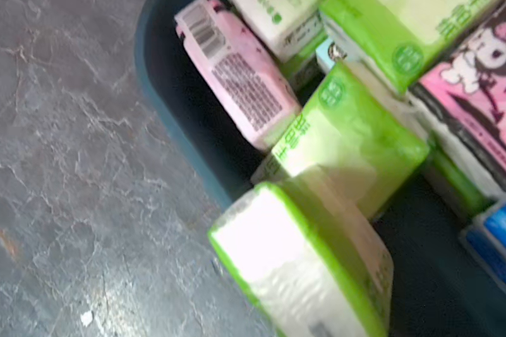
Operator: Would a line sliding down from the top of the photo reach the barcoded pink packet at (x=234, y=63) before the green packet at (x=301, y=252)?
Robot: yes
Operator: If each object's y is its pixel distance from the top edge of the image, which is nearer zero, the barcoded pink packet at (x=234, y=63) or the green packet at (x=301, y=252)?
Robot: the barcoded pink packet
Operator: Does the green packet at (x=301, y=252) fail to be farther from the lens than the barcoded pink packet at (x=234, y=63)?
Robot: yes
